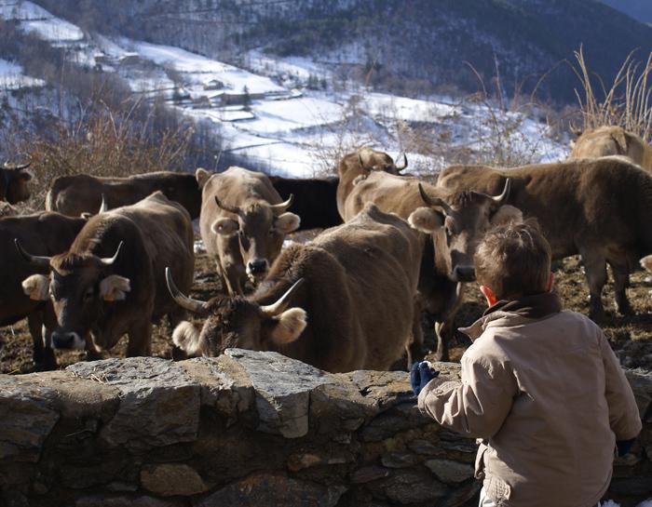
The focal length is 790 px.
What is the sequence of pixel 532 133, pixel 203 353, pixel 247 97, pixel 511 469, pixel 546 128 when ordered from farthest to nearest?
pixel 247 97
pixel 532 133
pixel 546 128
pixel 203 353
pixel 511 469

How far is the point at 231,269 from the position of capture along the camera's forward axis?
970cm

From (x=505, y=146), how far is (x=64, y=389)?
41.0 ft

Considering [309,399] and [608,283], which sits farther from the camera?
[608,283]

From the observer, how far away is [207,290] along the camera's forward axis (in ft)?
34.8

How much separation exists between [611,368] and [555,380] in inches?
10.8

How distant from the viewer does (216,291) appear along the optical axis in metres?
10.5

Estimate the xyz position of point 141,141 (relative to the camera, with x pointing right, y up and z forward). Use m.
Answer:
(-3.72, 2.25, 15.95)

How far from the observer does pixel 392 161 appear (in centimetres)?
1345

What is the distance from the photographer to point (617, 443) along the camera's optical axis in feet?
9.98

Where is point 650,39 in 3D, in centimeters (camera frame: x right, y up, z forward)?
(2556, 1687, 6244)

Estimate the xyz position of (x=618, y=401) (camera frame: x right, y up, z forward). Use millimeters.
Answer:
(1069, -540, 2893)

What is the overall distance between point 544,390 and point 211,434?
159cm

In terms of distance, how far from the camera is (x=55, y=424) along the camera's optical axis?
334cm

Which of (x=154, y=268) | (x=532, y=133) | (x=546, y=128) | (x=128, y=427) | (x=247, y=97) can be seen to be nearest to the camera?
(x=128, y=427)

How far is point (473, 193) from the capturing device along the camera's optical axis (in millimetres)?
8000

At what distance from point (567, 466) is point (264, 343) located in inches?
98.6

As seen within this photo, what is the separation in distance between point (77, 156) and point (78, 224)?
7591 millimetres

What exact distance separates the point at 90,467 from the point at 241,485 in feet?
2.21

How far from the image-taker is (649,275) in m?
9.89

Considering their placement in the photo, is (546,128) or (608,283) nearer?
(608,283)

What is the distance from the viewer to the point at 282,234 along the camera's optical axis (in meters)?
9.61

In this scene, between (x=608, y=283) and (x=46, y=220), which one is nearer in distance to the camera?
(x=46, y=220)
